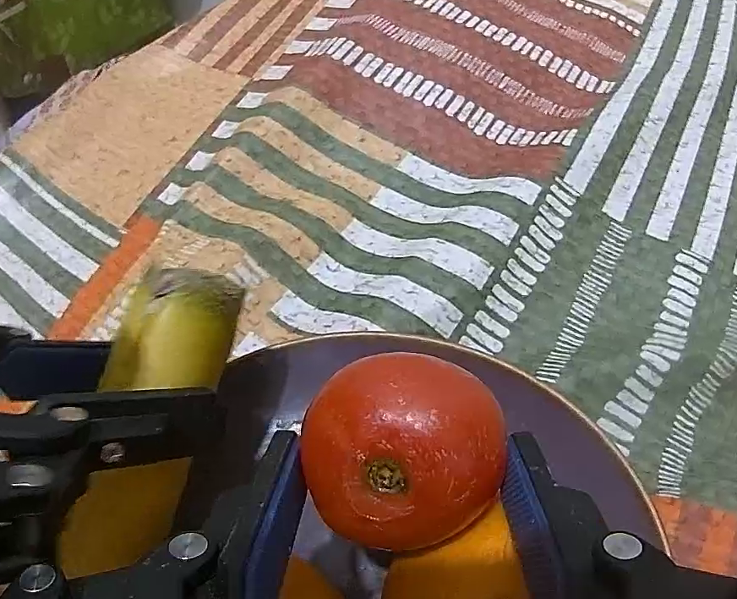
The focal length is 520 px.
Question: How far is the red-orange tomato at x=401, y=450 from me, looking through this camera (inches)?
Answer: The depth is 3.8 inches.

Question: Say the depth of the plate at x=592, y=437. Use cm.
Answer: The depth is 14.7 centimeters.

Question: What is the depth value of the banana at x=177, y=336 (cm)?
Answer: Around 13.9 centimeters.

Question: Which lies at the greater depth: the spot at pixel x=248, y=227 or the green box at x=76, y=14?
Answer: The green box at x=76, y=14, it's more distant.

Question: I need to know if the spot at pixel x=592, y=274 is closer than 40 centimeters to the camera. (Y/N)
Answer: Y

